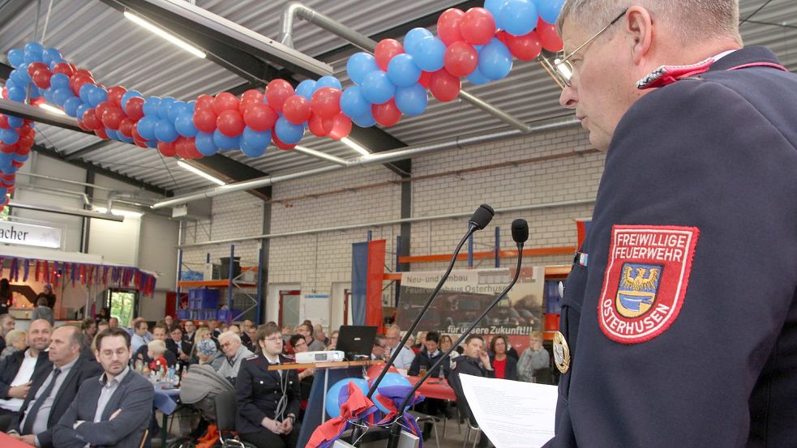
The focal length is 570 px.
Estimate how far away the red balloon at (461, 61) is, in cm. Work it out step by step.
Edge pixels: (459, 41), (459, 77)
Physical size ≈ 25.8 cm
Size in the image = 77 - 41 = 36 px
Distance = focal length · physical size / size in the image = 570 · 25.8 / 36 = 408.5 cm
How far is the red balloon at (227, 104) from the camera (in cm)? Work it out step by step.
Edge pixels: (213, 103), (239, 103)
Physical size ≈ 23.5 cm
Size in the image = 239 - 213 = 26 px
Distance = focal length · physical size / size in the image = 570 · 23.5 / 26 = 515.2 cm
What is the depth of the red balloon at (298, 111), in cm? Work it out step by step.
Edge pixels: (296, 94), (296, 124)
Physical size ≈ 24.7 cm
Size in the image = 124 - 94 = 30 px
Distance = focal length · physical size / size in the image = 570 · 24.7 / 30 = 469.3 cm
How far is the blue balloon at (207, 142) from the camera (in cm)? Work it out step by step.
Edge pixels: (205, 132), (205, 156)
Physical size ≈ 21.3 cm
Size in the image = 156 - 132 = 24 px
Distance = focal length · physical size / size in the image = 570 · 21.3 / 24 = 505.9 cm
